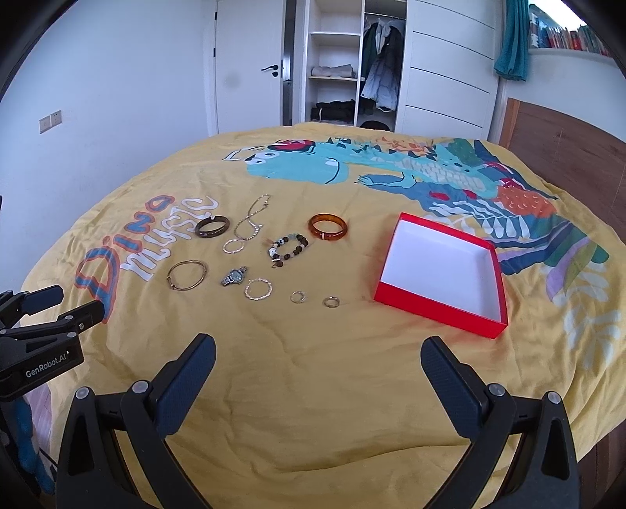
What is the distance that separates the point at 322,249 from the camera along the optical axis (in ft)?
1.36

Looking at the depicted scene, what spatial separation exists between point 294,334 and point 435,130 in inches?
69.16

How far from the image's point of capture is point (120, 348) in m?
0.23

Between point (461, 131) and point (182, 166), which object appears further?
point (461, 131)

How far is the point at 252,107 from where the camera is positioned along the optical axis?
1824mm

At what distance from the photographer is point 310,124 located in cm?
117.8

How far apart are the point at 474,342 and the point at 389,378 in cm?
14.4

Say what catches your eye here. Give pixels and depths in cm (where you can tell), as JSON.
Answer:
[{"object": "wooden headboard", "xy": [567, 141]}, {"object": "white door", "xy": [250, 67], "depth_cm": 154.1}, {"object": "open wardrobe", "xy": [352, 67], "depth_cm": 147.6}]

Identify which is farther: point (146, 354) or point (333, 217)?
point (333, 217)

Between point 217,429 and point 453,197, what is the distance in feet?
2.43

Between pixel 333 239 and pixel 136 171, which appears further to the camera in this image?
pixel 136 171

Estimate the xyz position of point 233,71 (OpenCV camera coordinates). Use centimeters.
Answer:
(-80.0, -185.0, 161.4)

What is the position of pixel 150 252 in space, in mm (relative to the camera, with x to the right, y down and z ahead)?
(-322, -28, 383)

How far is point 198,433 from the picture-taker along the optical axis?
0.19 m

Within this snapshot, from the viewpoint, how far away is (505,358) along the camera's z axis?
25.2 cm

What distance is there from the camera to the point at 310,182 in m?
0.61

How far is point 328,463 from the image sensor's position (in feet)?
0.59

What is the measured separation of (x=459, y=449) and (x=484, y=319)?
0.568 ft
